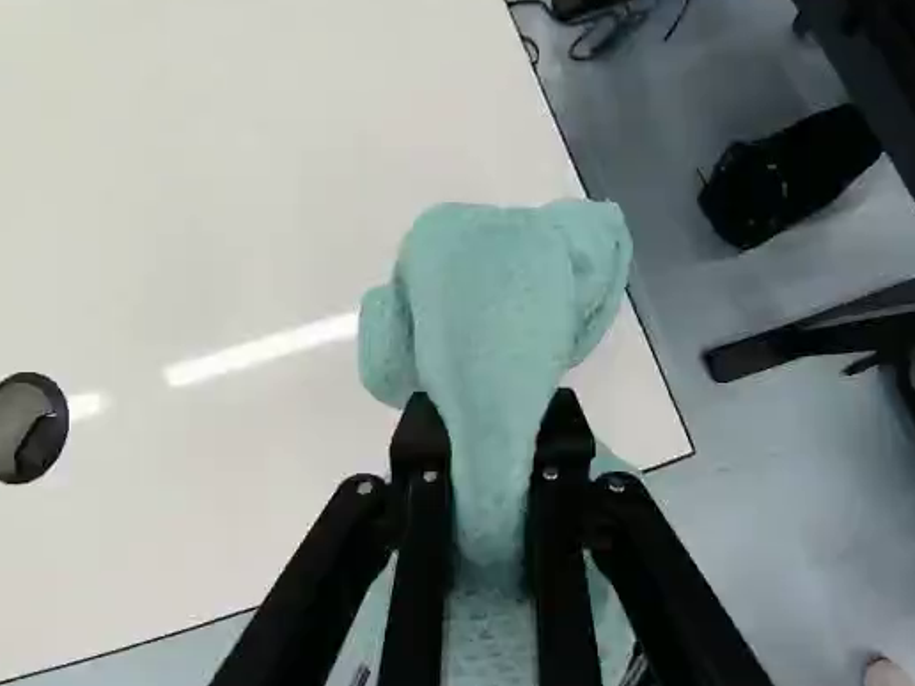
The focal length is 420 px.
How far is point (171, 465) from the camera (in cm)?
32.6
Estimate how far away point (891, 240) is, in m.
1.111
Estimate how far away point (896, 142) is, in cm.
49.7
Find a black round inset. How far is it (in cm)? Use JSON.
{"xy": [22, 419], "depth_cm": 33.4}
